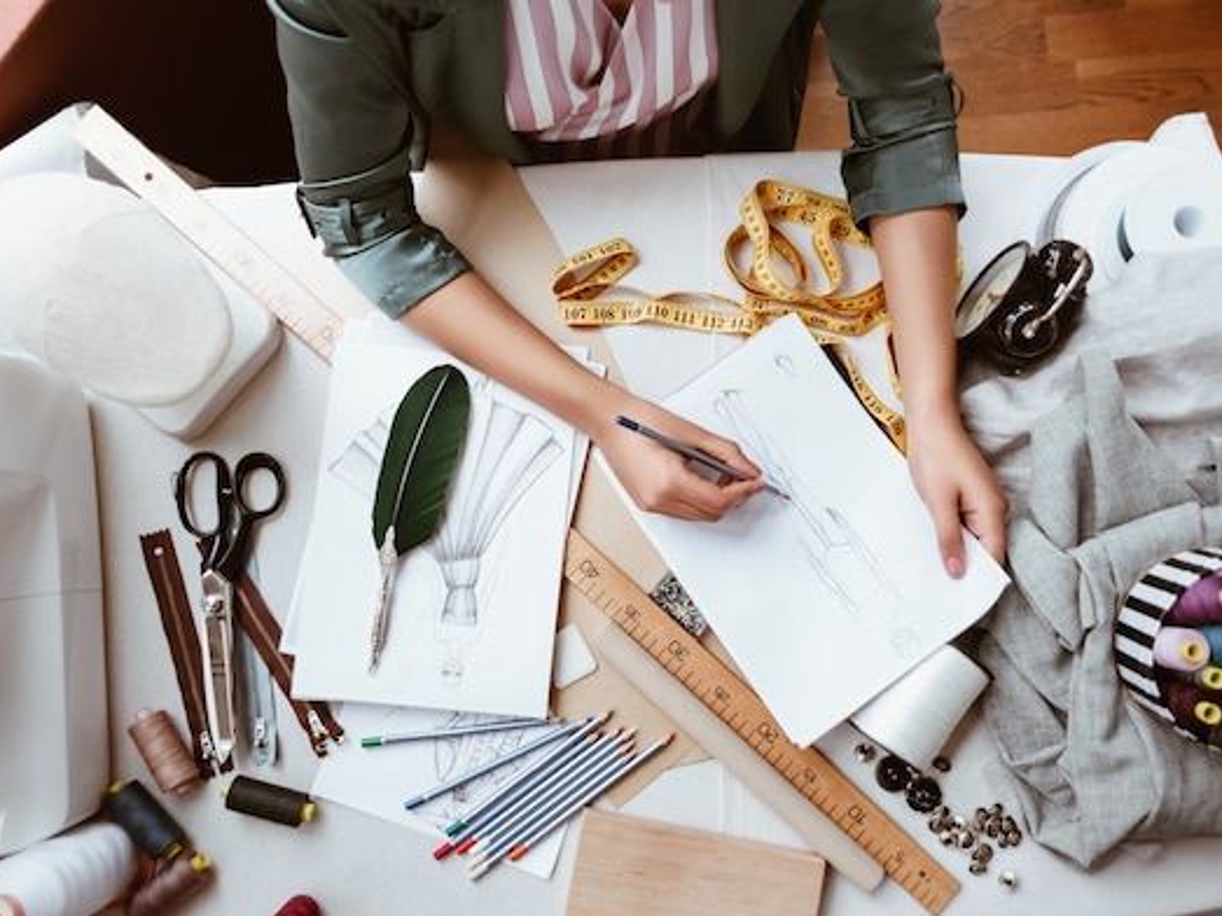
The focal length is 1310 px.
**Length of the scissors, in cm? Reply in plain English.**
I'd put the scissors at 26.1 centimeters.

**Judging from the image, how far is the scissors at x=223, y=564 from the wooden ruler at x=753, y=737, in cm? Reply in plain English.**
I'd say 46.6 centimeters.

